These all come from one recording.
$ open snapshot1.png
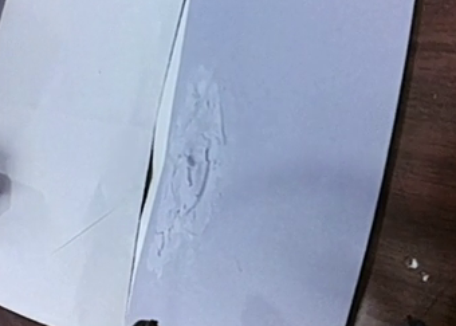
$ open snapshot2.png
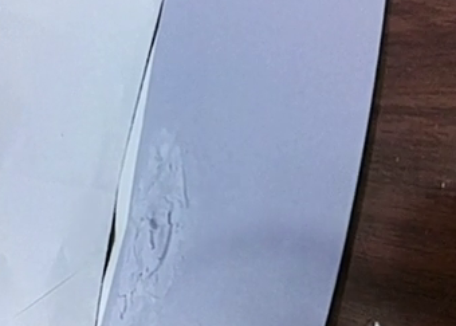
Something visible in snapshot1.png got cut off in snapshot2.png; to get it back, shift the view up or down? down
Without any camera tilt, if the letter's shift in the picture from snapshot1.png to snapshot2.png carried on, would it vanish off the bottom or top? bottom
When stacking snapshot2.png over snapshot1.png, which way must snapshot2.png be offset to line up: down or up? up
